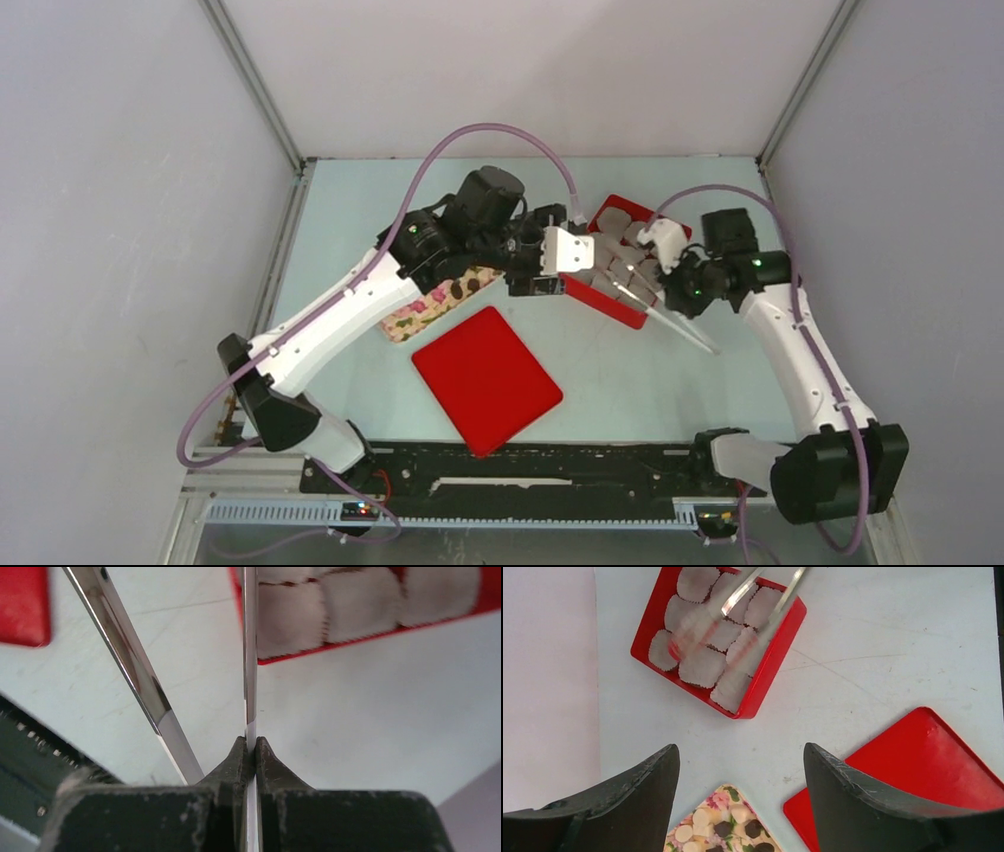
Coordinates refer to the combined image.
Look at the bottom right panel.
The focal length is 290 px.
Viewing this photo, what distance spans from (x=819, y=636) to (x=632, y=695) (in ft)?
1.275

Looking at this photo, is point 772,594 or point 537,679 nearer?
point 772,594

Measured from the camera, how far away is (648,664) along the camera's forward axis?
0.511 metres

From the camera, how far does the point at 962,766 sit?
352 millimetres

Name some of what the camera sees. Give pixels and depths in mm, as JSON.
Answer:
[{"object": "flower-print tray", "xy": [735, 795], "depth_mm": 475}, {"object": "chocolate", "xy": [723, 829], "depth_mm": 466}, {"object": "red box", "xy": [660, 604], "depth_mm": 510}]

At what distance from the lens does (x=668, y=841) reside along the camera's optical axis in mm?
527

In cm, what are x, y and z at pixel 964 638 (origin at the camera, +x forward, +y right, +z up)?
(35.6, 25.9, 8.7)

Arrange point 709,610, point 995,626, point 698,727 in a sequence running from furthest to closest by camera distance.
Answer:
1. point 698,727
2. point 709,610
3. point 995,626

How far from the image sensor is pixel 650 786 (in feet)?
0.334

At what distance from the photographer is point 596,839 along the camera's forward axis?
0.211 feet

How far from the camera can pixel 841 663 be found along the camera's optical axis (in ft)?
1.360

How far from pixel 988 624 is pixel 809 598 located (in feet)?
0.734

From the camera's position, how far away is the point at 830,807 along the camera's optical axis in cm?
10.3

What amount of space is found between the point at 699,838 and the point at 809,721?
0.284m

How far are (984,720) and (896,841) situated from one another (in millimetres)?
377

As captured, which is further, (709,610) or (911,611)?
(709,610)

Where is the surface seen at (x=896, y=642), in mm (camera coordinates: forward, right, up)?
(386, 190, 89)

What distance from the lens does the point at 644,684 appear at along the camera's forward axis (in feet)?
1.860
